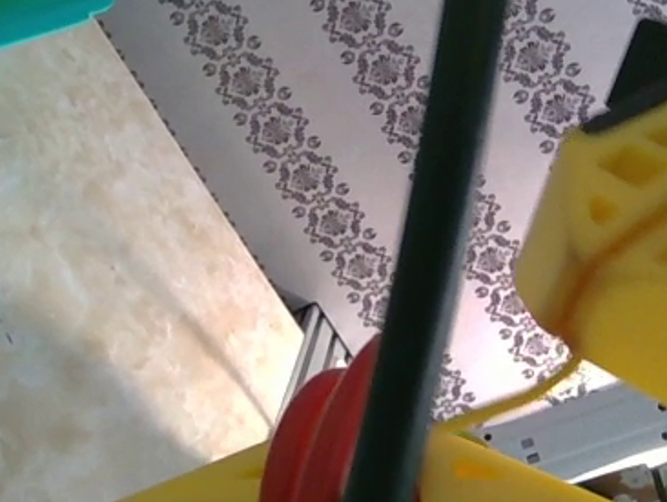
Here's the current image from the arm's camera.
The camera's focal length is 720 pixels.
depth reading for point <276, 486>: 7.4 cm.
depth of point <70, 313>: 47.6 cm.
range to point <141, 342>: 52.9 cm.
